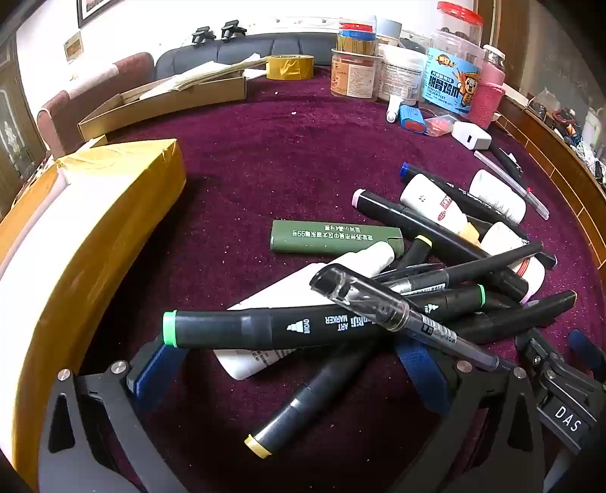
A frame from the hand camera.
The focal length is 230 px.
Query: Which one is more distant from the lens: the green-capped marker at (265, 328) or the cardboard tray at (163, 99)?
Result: The cardboard tray is the more distant one.
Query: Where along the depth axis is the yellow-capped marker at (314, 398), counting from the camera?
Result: The depth is 3.1 in.
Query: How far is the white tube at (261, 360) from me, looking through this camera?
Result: Looks like 3.2 in.
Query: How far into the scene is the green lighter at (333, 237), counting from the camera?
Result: The green lighter at (333, 237) sits about 5.1 in away.
